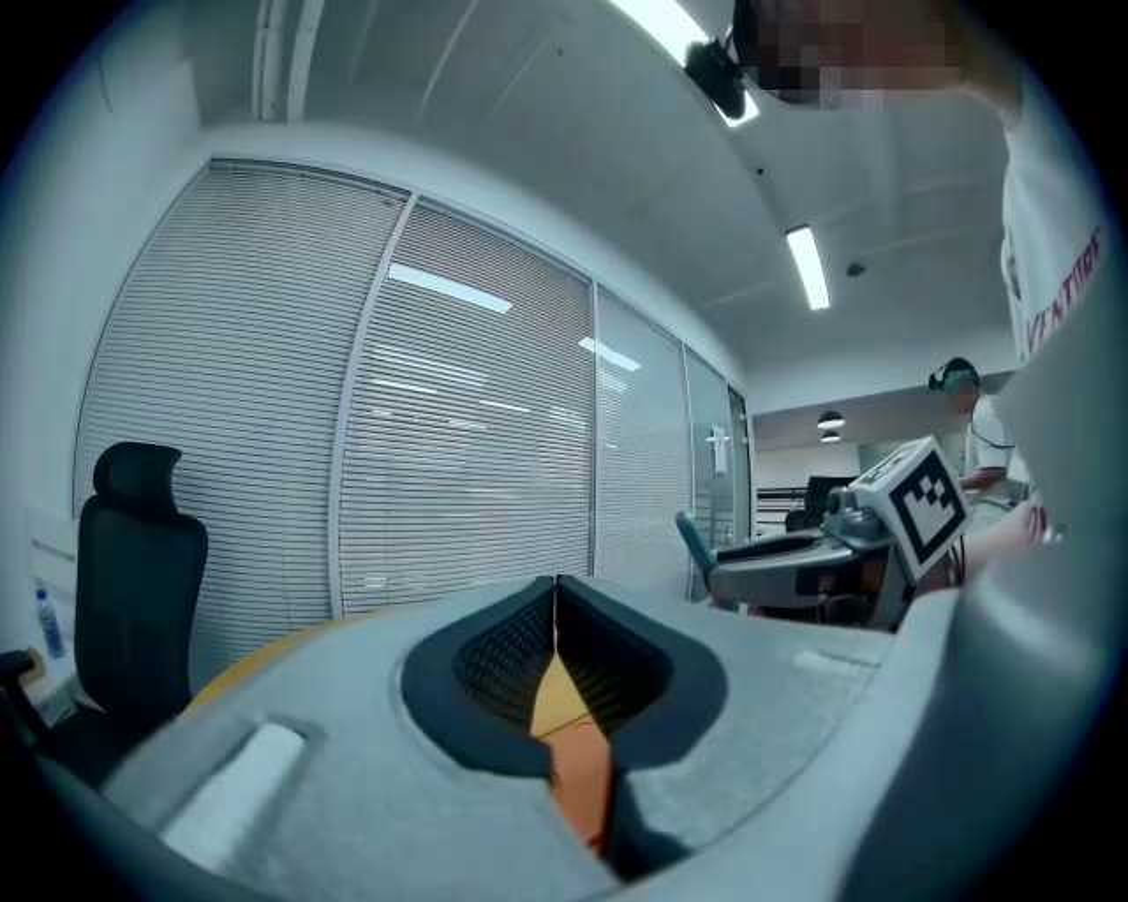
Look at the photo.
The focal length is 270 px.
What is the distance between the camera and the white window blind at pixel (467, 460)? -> 98.3 cm
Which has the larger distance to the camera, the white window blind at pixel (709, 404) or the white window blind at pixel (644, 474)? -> the white window blind at pixel (709, 404)
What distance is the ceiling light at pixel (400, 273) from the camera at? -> 85.7 cm
